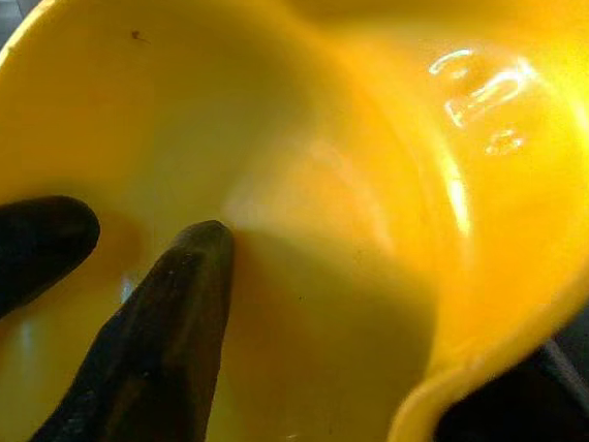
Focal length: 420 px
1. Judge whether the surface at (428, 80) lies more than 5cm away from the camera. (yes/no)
yes
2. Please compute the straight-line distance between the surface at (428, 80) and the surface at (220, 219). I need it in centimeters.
6.0cm
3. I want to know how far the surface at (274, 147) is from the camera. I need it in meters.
0.100m
